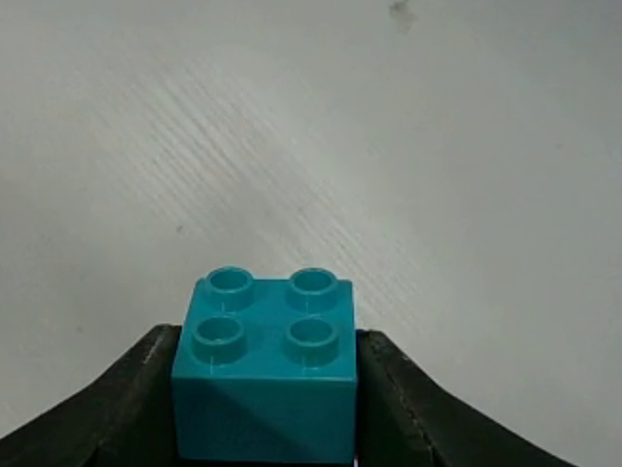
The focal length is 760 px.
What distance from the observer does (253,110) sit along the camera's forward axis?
0.399m

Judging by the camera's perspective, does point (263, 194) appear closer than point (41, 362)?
No

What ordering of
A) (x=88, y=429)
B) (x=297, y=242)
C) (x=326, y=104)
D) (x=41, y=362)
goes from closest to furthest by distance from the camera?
(x=88, y=429)
(x=41, y=362)
(x=297, y=242)
(x=326, y=104)

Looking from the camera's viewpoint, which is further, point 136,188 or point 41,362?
point 136,188

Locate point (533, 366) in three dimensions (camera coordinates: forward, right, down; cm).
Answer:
(35.7, 10.3, 6.2)

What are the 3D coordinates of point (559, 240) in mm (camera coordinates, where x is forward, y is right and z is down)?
(382, 123, 3)

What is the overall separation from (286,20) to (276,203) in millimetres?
112

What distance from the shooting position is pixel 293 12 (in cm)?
42.3

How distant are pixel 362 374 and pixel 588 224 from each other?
0.962 feet

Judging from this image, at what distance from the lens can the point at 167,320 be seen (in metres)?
0.353

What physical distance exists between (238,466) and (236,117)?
28.3 cm

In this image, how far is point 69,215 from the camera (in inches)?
14.53

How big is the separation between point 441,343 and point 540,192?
98 mm

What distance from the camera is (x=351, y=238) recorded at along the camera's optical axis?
0.375 m

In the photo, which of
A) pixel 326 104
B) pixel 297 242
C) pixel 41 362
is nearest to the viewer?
pixel 41 362

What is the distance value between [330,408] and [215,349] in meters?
0.022

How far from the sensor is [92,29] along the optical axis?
411 mm

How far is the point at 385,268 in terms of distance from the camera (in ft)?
1.214

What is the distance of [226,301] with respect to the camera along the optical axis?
0.141 meters

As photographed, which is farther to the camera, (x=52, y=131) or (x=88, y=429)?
(x=52, y=131)

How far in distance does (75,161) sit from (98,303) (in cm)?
7.8

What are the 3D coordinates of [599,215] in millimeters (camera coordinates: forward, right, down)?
(389, 145, -9)

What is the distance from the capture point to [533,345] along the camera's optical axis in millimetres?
360
